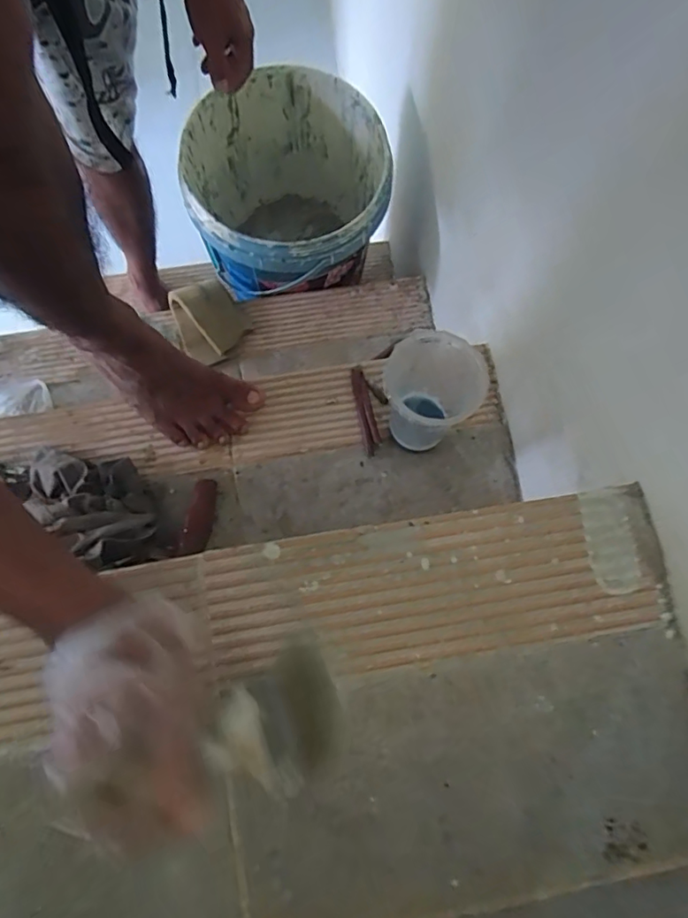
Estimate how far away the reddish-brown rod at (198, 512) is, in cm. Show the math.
Edge pixels: (211, 479), (189, 555)
Actual size ≈ 8.5 cm
Apparent size = √((211 − 189)² + (555 − 479)²) = 79 px
Focal length ≈ 530 px
Distance from the camera = focal length × actual size ÷ apparent size = 530 × 8.5 ÷ 79 = 57.0 cm
